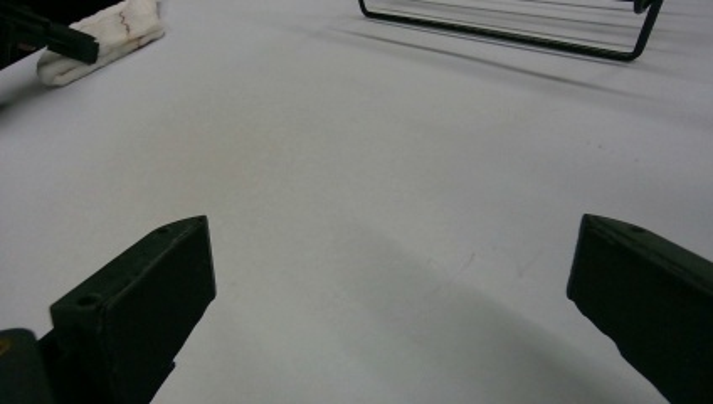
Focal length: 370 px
| point (221, 90) vs point (251, 327) farther | point (221, 90) |
| camera proximity point (286, 110) vs point (200, 197) | point (200, 197) |
| point (382, 103) range from camera (cm) | 22 |
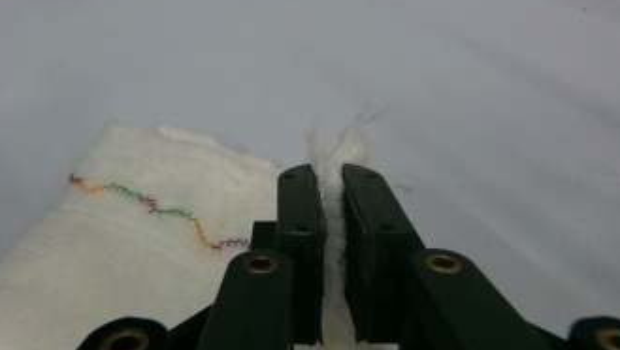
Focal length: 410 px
| point (249, 142) vs point (151, 0) farther | point (151, 0) |
| camera proximity point (119, 286) vs point (336, 294) | point (336, 294) |
| point (389, 34) range from camera (cm) | 21 |
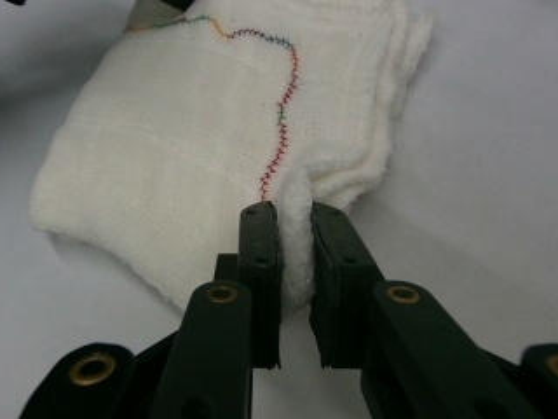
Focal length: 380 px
| point (145, 102) vs point (32, 343) farther | point (145, 102) |
| camera proximity point (96, 262) vs point (328, 220) | point (328, 220) |
| point (367, 196) range from camera (cm) | 12 |
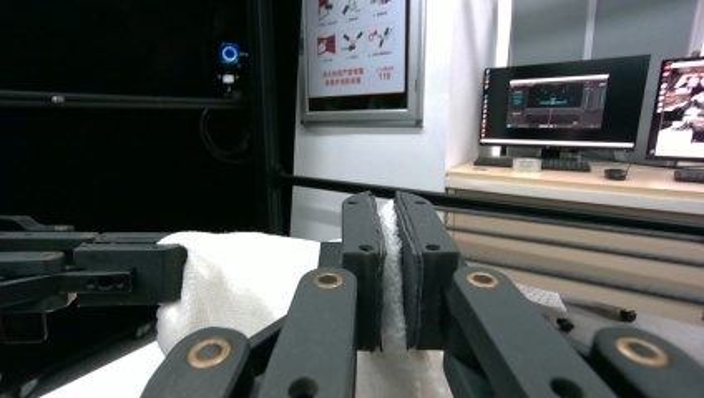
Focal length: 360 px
| point (545, 37) vs point (166, 103) farther | point (545, 37) |
| camera proximity point (603, 146) vs point (62, 246) | point (62, 246) |
| point (150, 324) range from camera (cm) | 160 |
